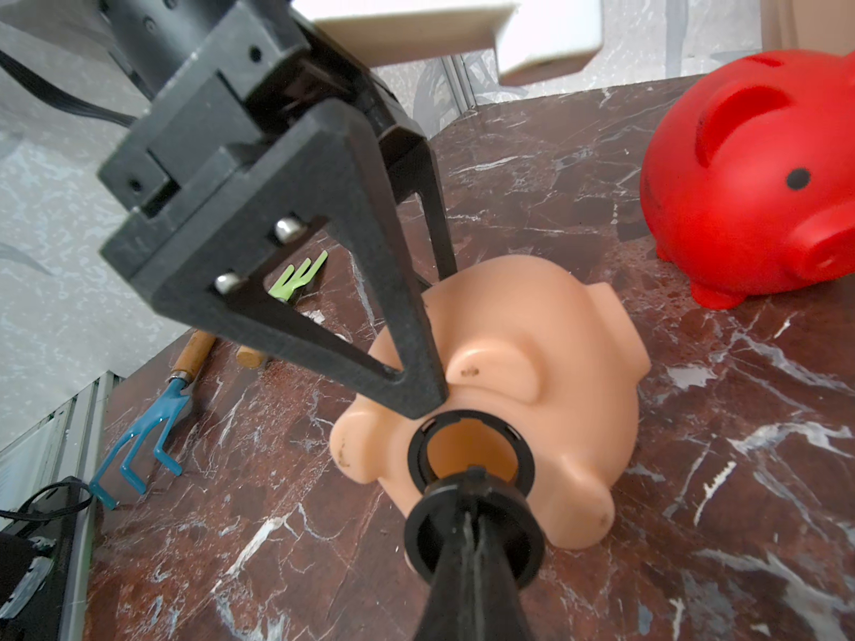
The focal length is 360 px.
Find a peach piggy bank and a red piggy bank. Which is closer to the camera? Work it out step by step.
Peach piggy bank: at (543, 352), depth ≈ 11.8 cm
Red piggy bank: at (785, 170), depth ≈ 14.1 cm
Comparison: 11.8 < 14.1
Closer: peach piggy bank
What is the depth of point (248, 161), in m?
0.080
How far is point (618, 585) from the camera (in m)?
0.144
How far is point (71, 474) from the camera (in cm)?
36.1
